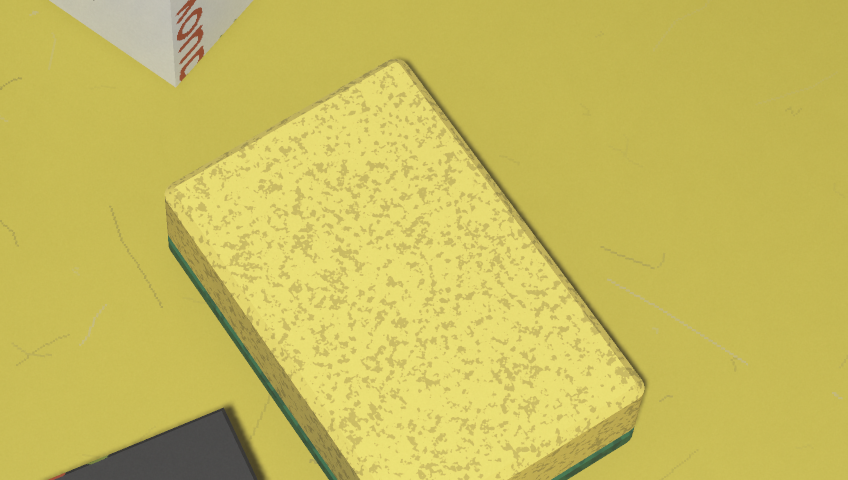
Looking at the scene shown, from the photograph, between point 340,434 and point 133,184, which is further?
point 133,184

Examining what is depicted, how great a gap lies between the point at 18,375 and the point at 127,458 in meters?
0.054

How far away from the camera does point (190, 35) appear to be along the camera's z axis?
0.697 meters

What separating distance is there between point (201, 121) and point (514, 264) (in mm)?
86

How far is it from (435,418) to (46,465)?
3.35 inches

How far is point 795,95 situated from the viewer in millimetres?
715

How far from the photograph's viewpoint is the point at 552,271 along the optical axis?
664mm

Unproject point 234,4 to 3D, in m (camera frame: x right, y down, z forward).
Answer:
(-0.042, -0.052, 0.710)

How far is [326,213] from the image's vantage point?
0.667 m

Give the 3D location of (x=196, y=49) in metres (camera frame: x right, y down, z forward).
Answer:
(-0.050, -0.042, 0.706)

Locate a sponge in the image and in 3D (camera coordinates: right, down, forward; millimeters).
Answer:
[399,296], at (-5, 12, 660)

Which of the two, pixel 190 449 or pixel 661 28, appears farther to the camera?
pixel 661 28

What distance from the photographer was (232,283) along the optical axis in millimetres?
661

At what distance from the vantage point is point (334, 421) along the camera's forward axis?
64.8cm

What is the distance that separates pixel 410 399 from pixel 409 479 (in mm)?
17

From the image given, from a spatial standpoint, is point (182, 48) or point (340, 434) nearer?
point (340, 434)

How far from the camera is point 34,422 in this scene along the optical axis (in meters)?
0.675

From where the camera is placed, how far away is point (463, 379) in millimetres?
653
